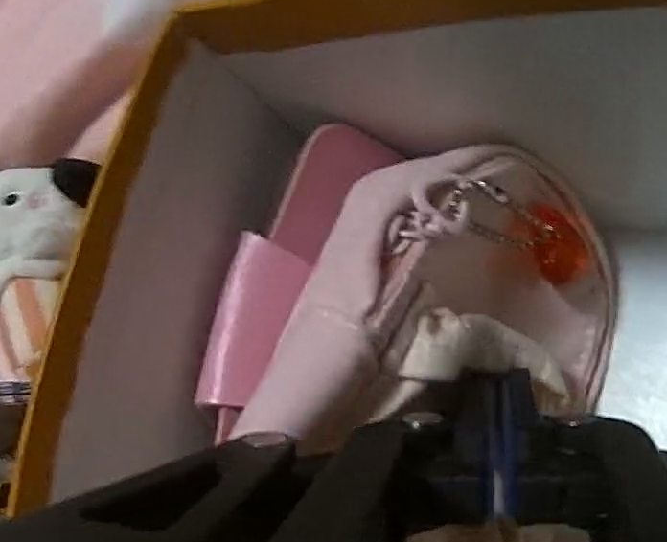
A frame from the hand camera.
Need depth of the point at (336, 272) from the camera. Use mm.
The distance between the lens and the point at (336, 272) is 139 millimetres.

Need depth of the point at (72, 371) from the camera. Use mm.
The distance between the lens and the point at (72, 371) is 136 millimetres.

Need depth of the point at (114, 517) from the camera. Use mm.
The distance between the lens and the point at (114, 517) is 77 millimetres.

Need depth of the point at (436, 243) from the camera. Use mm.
The distance between the lens and the point at (436, 243) is 139 millimetres.

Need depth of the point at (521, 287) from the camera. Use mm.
The distance between the lens and the point at (521, 287) is 150 millimetres.

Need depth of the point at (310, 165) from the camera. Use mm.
The distance between the lens and the point at (310, 165) is 162 millimetres.

